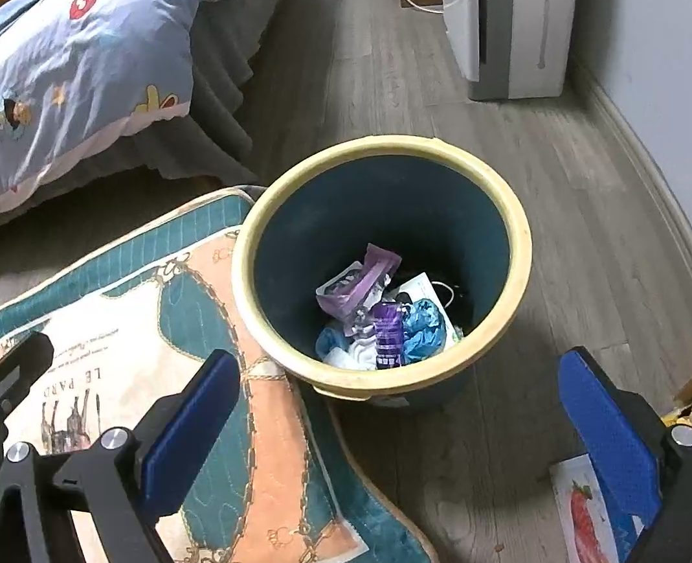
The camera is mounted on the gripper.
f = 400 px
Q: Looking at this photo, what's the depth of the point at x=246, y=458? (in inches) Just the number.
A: 11.5
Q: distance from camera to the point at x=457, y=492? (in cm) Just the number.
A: 44.5
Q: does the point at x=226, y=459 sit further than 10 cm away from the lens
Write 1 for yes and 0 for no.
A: 1
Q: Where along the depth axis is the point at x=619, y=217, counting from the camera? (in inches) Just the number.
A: 22.9
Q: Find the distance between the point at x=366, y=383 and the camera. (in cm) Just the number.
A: 27.2
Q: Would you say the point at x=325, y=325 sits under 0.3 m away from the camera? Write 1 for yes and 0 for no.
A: 0
